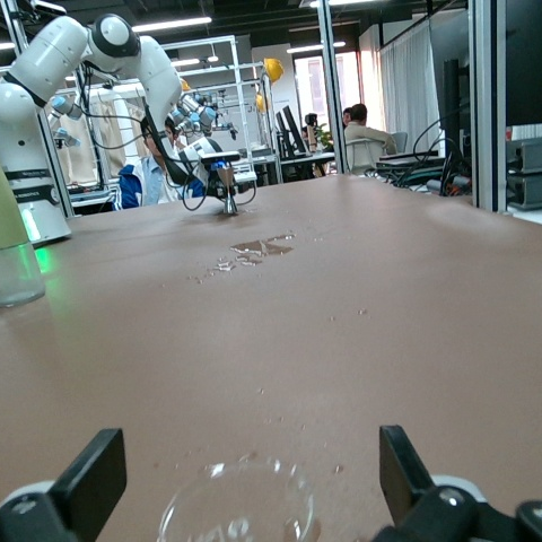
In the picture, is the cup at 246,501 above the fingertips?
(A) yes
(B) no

B

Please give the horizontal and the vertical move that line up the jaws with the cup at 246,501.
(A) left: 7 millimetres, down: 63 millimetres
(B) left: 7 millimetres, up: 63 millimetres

A

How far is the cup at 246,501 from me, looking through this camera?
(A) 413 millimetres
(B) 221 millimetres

B

